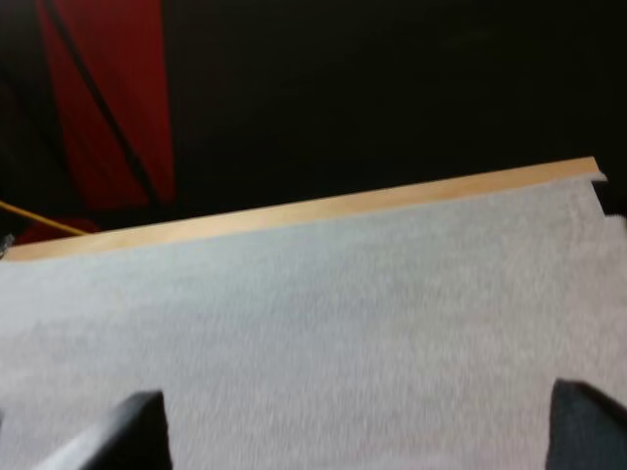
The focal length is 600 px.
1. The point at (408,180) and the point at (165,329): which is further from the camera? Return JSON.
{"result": "point at (408,180)"}
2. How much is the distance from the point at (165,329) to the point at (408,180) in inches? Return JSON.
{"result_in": 34.1}
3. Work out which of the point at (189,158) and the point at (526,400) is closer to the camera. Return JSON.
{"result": "point at (526,400)"}
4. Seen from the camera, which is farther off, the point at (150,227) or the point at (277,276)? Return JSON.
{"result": "point at (150,227)"}
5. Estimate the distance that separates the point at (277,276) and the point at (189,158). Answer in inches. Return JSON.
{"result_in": 35.0}
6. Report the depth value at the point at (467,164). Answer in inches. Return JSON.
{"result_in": 55.4}
